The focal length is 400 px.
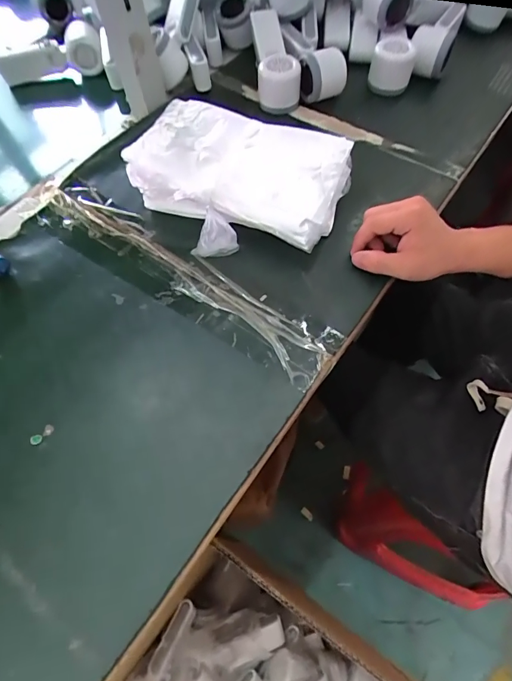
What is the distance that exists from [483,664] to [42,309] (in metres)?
1.11

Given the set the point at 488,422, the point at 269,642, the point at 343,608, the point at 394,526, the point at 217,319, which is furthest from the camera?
the point at 343,608

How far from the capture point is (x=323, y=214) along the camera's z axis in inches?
17.24

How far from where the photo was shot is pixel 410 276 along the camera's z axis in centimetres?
42.3

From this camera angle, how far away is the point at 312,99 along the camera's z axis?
0.57m

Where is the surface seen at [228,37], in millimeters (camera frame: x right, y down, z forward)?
(-42, -466, 621)

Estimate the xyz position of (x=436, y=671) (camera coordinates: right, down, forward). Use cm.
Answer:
(38.5, 71.0, 86.4)

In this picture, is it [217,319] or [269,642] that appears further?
[269,642]

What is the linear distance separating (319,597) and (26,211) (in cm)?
95.1

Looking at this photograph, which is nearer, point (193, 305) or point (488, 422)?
point (193, 305)

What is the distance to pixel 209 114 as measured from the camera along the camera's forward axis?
19.45 inches

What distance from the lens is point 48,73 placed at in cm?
64.1

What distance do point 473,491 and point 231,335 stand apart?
345 mm

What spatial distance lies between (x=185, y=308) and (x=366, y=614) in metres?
0.87

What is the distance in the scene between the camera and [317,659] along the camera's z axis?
2.040 ft

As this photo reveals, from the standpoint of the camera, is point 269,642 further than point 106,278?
Yes

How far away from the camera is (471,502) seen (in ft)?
1.57

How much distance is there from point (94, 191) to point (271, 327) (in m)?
0.29

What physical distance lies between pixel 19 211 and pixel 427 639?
1132 mm

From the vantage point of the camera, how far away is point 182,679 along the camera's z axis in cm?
57.9

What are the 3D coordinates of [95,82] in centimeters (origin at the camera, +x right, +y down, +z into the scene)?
(-26.4, -42.5, 66.4)

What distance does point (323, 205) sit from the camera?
43.6cm

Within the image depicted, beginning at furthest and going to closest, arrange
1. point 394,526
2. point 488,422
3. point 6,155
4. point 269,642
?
1. point 6,155
2. point 394,526
3. point 269,642
4. point 488,422
